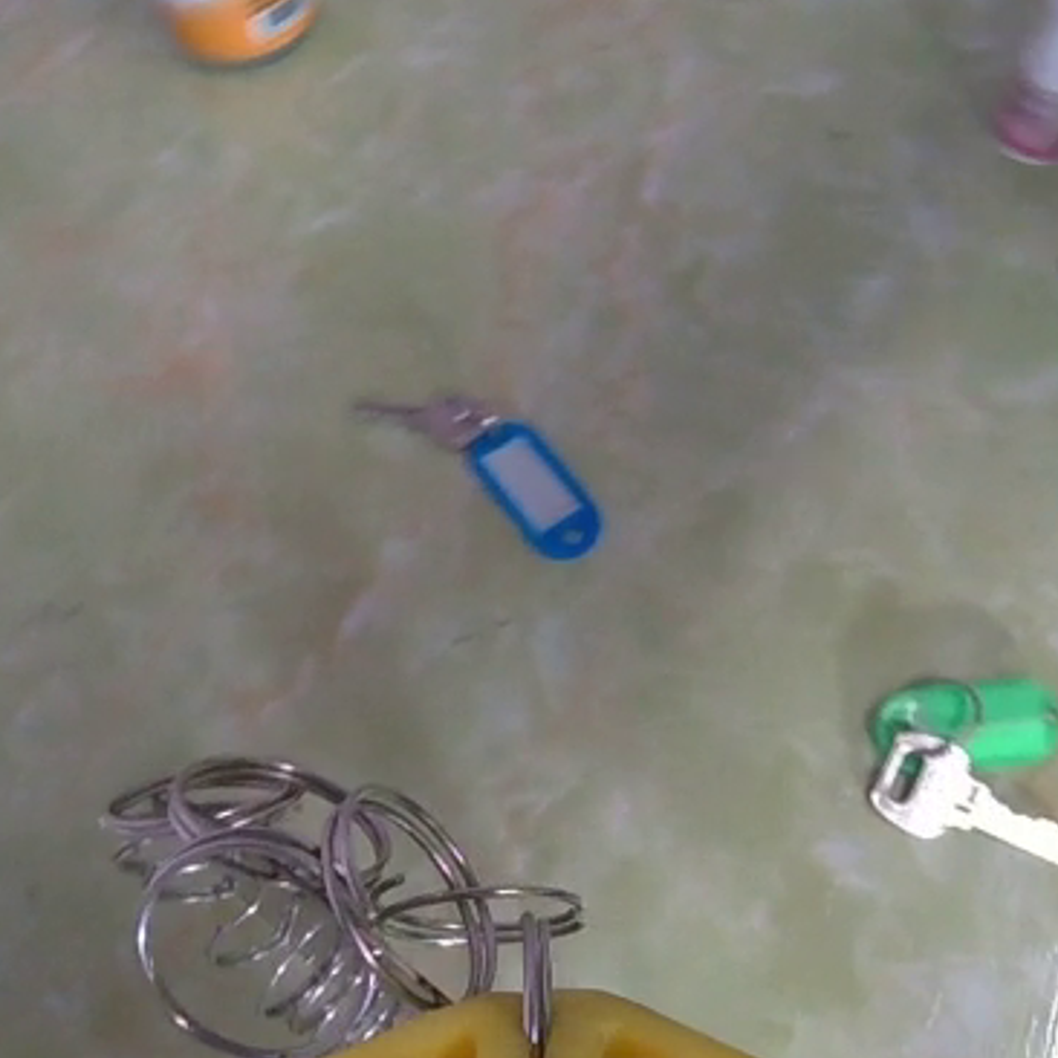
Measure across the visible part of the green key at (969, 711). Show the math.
Real size ≈ 1.9 cm
Edge pixels: (969, 683), (969, 755)
Size in the image = 755 - 683 = 72 px
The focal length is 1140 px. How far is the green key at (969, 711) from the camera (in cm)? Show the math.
Depth = focal length · real size / size in the image = 1140 · 1.9 / 72 = 30.1 cm
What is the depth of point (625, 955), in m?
0.279
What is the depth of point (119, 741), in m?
0.305
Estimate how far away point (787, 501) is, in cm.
32.7
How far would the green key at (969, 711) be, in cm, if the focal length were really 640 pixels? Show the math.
Depth = focal length · real size / size in the image = 640 · 1.9 / 72 = 16.9 cm
